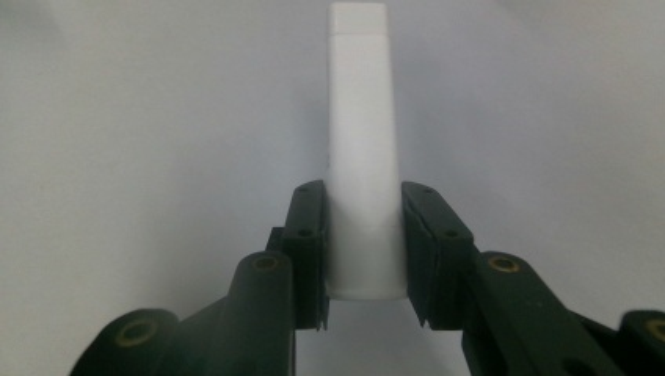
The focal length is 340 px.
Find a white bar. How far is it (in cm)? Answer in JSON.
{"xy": [366, 262], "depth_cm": 7.9}
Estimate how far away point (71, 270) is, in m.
0.157
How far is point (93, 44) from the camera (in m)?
0.197
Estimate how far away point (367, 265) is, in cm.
7.9
